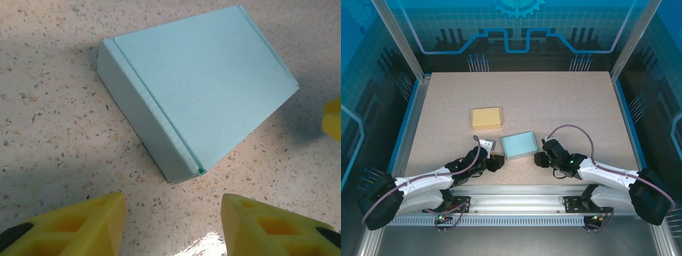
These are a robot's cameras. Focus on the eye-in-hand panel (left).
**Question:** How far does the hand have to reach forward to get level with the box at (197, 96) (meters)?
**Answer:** Still 0.068 m.

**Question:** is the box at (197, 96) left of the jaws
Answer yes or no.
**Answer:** No

